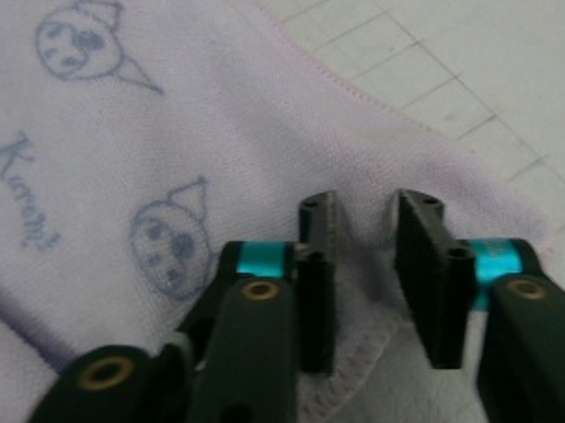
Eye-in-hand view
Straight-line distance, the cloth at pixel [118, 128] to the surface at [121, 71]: 0.020 m.
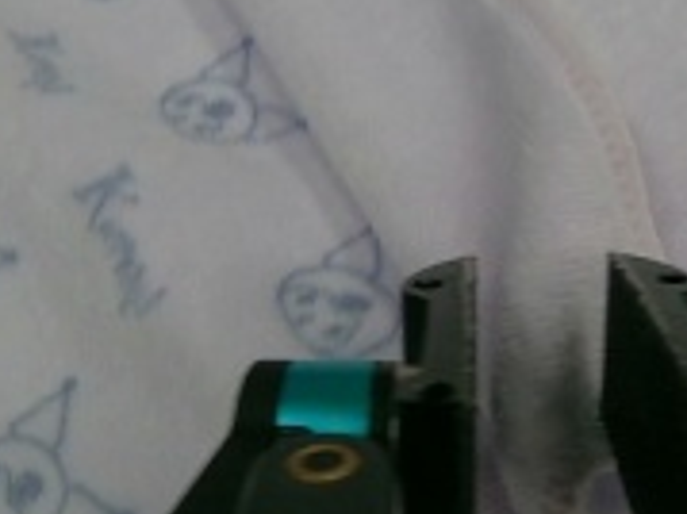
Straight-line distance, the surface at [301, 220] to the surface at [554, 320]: 0.048 m.
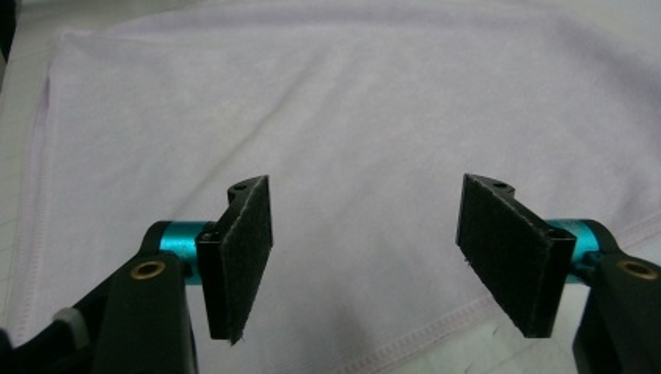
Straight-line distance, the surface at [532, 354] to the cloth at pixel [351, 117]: 0.148 m.
